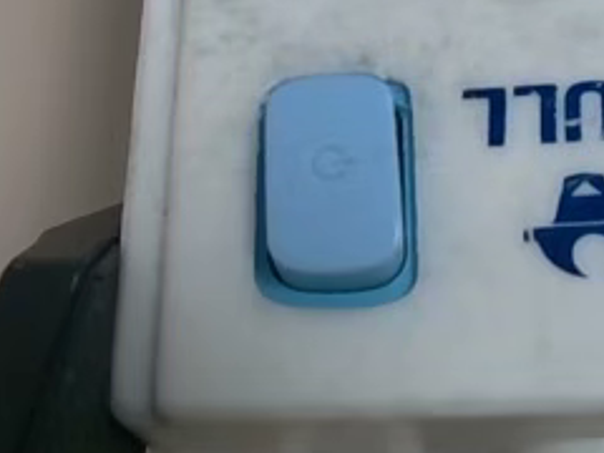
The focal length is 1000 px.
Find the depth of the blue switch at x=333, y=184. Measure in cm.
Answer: 7.8 centimetres
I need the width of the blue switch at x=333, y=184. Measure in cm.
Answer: 1.2 centimetres
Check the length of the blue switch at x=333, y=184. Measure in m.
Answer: 0.018 metres
